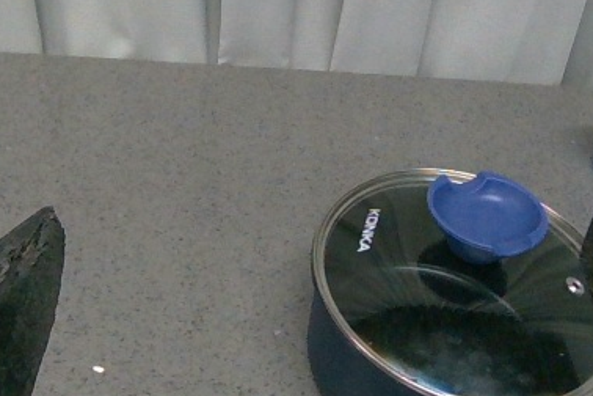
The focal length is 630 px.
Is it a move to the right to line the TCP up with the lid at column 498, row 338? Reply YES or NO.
YES

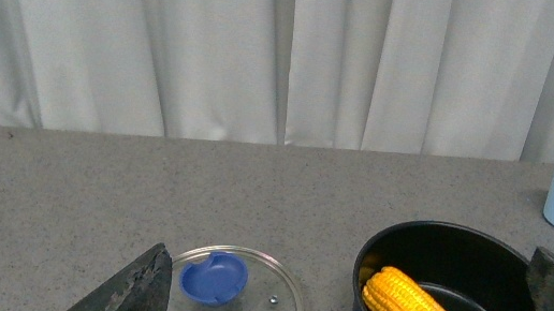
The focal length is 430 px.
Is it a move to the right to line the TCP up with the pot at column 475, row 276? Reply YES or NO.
YES

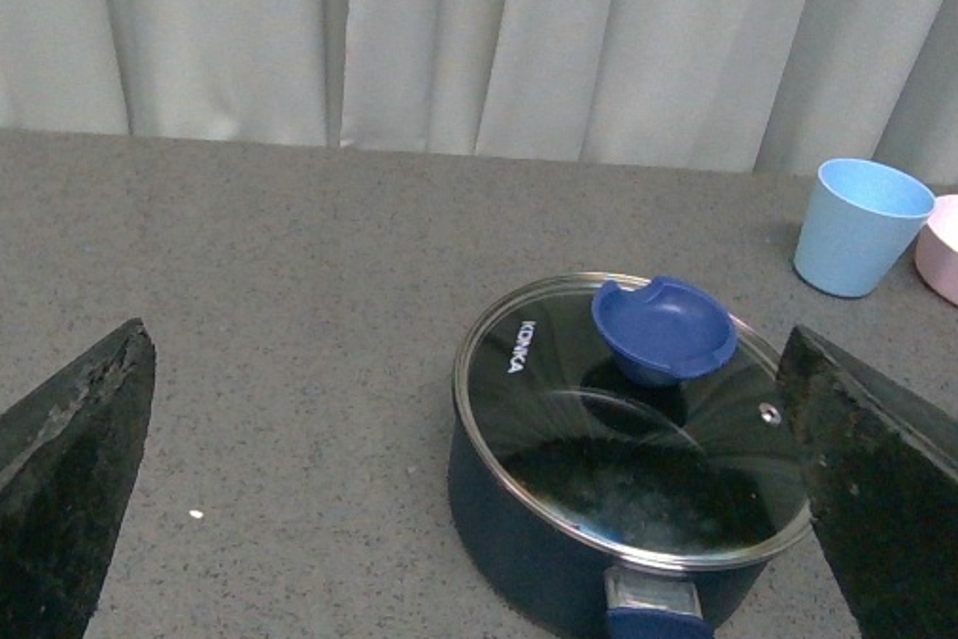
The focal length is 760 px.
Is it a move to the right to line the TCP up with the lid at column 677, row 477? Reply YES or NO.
YES

